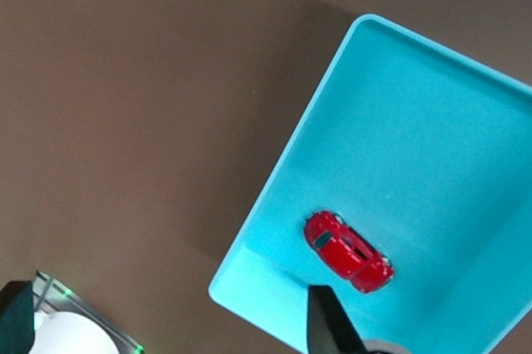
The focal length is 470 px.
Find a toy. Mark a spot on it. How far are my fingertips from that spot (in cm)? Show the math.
Where the fingertips would meet: pixel (174, 295), depth ~ 16.4 cm
Toy: pixel (347, 253), depth ~ 48.8 cm
Forward = object depth - fingertip depth = 48.8 - 16.4 = 32.4 cm
Right of the fingertips ~ 16.0 cm
Down from the fingertips ~ 7.4 cm
Distance = sqrt(forward**2 + right**2 + down**2) = sqrt(32.4**2 + 16.0**2 + 7.4**2) = 36.9 cm
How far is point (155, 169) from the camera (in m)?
0.556
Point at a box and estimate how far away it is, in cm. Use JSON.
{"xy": [492, 137], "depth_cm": 43.6}
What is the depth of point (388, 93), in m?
0.449
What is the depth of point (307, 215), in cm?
50.5
